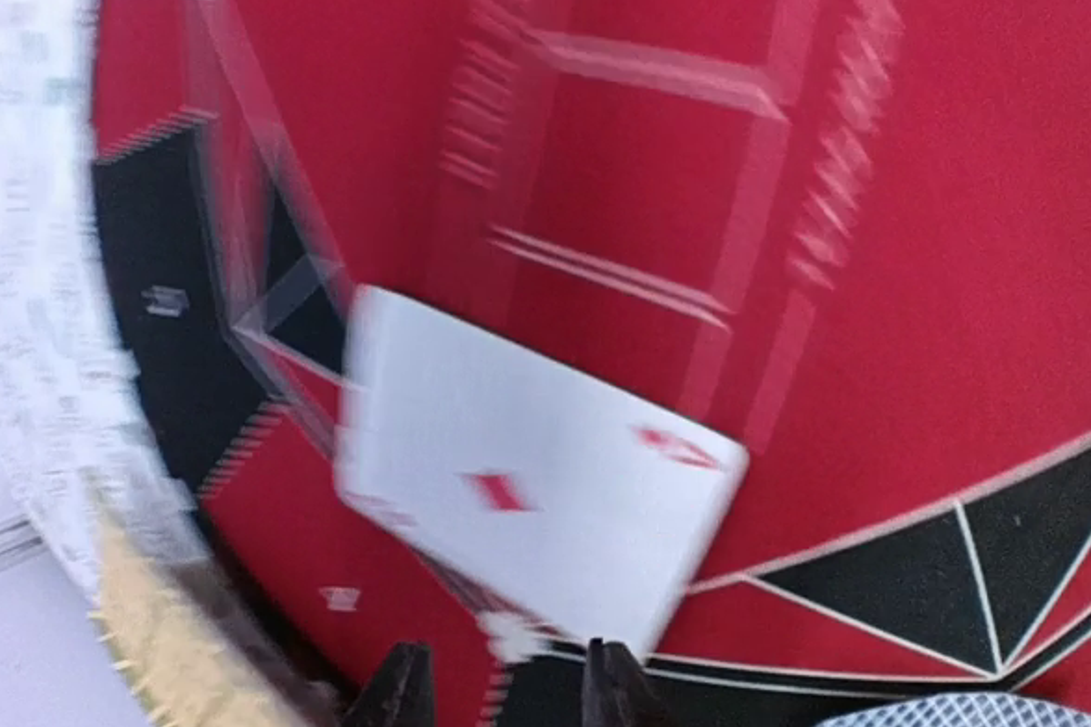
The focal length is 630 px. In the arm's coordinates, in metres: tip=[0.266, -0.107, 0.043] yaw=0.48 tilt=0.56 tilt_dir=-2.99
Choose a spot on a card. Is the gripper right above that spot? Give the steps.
Card: pixel (555, 486)
Going straight down, the gripper lands at: (603, 556)
Error right in the image ≈ -0.012 m
Error up in the image ≈ 0.014 m
Image right, in the arm's axes = (cos(yaw), sin(yaw)) = (cos(0.48), sin(0.48)) = (0.887, 0.462)
Image up, in the arm's axes = (-sin(yaw), cos(yaw)) = (-0.462, 0.887)
Move = error right × image right + error up × image up = -0.012 × (0.887, 0.462) + 0.014 × (-0.462, 0.887) = (-0.017, 0.007) m
Target = tip + move = (0.266, -0.107) + (-0.017, 0.007) = (0.249, -0.100) m
Length of the move = √((-0.017)² + 0.007²) = 0.018 m
Lined up (within 0.02 m)? 0.018 < 0.02, so yes
